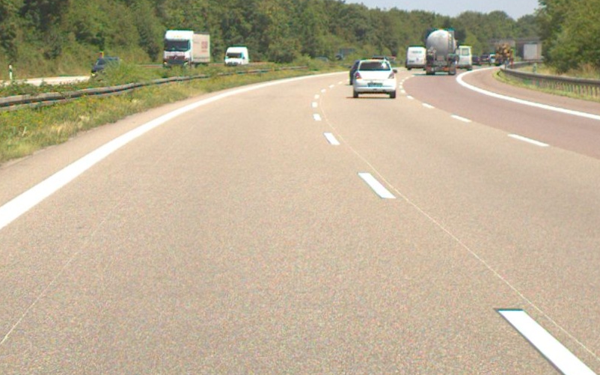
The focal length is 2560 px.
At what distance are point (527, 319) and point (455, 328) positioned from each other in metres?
0.73

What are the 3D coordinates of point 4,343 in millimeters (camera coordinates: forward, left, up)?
(13639, 1573, -821)

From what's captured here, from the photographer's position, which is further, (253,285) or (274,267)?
(274,267)

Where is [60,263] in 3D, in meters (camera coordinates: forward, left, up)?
(18.81, 1.76, -0.56)

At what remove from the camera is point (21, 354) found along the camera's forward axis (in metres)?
13.2

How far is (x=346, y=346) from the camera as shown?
13.7 metres

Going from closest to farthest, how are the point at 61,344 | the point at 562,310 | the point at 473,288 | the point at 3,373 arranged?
the point at 3,373 → the point at 61,344 → the point at 562,310 → the point at 473,288

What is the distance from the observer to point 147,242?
817 inches

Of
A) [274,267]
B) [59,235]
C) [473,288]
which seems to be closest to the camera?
[473,288]

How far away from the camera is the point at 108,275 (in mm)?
17817

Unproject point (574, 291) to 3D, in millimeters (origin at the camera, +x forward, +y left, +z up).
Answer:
(16963, -1804, -678)

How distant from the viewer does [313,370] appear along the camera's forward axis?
41.2 ft

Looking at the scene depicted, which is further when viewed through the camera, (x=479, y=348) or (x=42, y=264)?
(x=42, y=264)

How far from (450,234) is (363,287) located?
200 inches

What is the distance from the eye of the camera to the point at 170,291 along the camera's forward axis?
16.6m

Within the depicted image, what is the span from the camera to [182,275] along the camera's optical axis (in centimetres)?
1792

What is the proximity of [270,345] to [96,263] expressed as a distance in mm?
5363

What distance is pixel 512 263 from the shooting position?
19202mm

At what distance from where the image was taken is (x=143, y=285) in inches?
672

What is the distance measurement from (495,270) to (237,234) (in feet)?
13.1

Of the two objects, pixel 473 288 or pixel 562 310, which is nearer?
pixel 562 310

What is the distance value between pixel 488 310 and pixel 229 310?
5.20ft

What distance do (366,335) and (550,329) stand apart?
108 centimetres
